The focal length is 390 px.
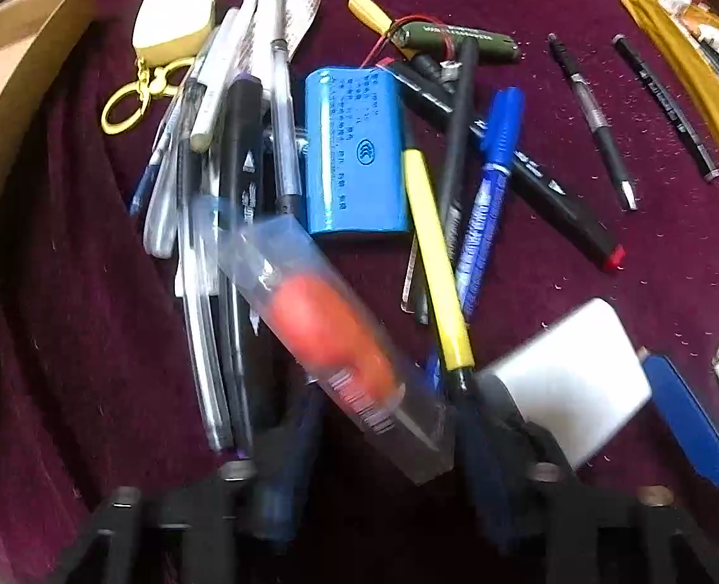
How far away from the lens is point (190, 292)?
4.83 inches

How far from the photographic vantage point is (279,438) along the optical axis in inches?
3.60

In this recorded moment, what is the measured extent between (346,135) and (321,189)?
0.022 m

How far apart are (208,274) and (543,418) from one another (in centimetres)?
11.9

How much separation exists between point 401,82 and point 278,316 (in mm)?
128

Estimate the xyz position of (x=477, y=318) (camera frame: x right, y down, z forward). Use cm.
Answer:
(4.5, 1.0, 14.2)

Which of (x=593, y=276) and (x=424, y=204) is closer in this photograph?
(x=424, y=204)

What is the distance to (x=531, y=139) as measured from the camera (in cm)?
17.5

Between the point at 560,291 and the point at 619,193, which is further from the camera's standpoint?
the point at 619,193

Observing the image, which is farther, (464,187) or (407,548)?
(464,187)

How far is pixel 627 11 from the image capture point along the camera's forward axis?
27.1 centimetres

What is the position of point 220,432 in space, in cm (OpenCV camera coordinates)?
(-4.4, 4.4, 11.1)

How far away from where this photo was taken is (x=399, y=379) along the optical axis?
105mm

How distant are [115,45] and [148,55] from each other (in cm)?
4.8

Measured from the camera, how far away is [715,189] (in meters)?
0.195

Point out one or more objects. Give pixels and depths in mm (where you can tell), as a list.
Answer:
- clear candle pack (332, 328)
- yellow tape measure (174, 14): 158 mm
- blue battery pack (354, 156): 130 mm
- yellow pen (436, 263): 125 mm

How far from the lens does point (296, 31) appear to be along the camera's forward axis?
0.169 metres

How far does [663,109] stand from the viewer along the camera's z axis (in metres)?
0.209
